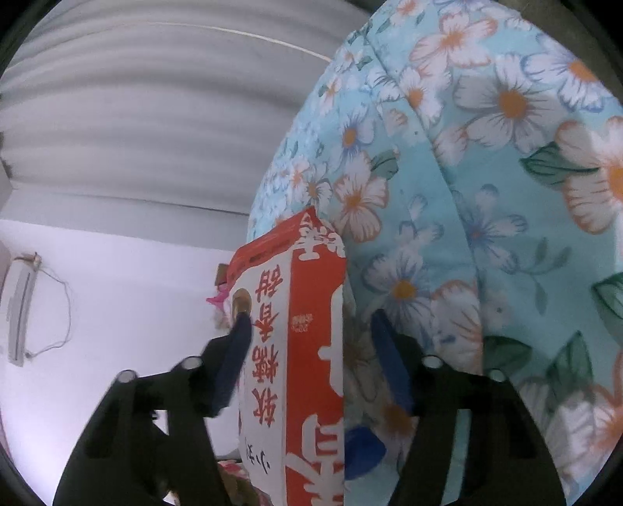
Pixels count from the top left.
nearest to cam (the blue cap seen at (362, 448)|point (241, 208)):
The blue cap seen at (362, 448)
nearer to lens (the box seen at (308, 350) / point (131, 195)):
The box seen at (308, 350)
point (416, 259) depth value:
4.5 inches
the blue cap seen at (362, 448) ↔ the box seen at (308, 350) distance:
2.3 inches
